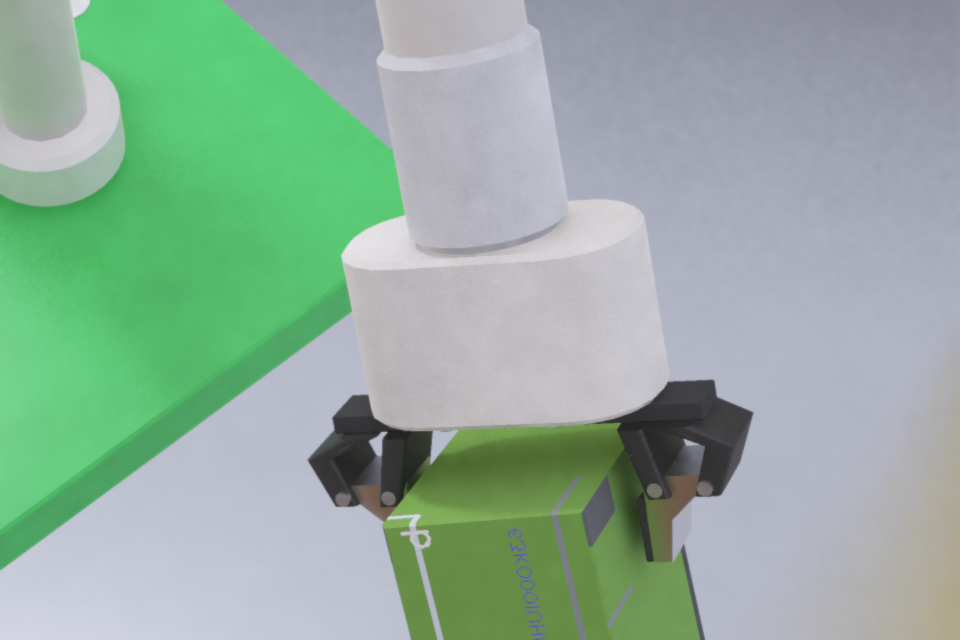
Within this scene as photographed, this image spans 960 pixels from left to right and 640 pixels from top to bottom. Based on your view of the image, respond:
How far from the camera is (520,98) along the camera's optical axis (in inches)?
30.82

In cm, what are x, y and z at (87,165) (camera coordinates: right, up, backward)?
(-18.4, 7.3, -132.0)

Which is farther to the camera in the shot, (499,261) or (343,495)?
(343,495)

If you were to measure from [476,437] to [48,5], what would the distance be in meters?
0.459

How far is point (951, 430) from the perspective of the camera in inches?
92.74

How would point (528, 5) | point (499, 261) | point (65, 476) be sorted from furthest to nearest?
point (528, 5)
point (65, 476)
point (499, 261)

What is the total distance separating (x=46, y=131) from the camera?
1312 millimetres

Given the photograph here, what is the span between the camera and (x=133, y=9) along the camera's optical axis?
141.0cm

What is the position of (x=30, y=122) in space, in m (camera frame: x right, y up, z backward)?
(-0.209, 0.092, -1.306)

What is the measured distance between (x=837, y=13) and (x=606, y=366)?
1869 mm

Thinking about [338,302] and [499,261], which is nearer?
[499,261]

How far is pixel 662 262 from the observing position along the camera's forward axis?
2452mm

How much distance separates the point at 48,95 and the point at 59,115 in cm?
1.7

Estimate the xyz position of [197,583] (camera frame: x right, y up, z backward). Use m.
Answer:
(-0.228, -0.212, -2.267)

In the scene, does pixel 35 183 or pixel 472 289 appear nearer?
pixel 472 289

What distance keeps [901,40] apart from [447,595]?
6.091ft

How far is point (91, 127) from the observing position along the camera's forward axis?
1.322 metres

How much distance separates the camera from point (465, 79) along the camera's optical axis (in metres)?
0.775

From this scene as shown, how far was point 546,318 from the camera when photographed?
79.0 centimetres

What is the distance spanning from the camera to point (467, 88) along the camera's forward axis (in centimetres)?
77.6

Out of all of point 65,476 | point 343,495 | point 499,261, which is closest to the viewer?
point 499,261

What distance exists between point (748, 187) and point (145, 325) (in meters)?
1.267

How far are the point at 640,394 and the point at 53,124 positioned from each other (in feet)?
1.883
